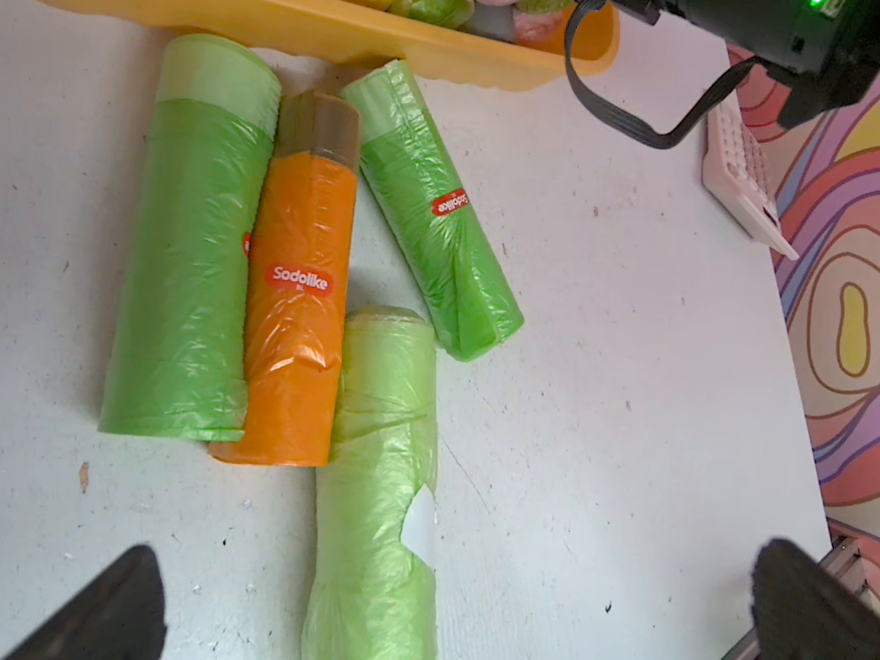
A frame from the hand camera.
To group a napkin with the orange roll at pixel <303, 227>, which side of the photo, right or left, should it be placed on?
Answer:
Left.
If you scatter-plot the objects' pixel coordinates on matplotlib's default y-up axes without inverting them, which of the pale green roll at pixel <369, 635> or the orange roll at pixel <303, 227> is plotted higher?
Answer:
The pale green roll.
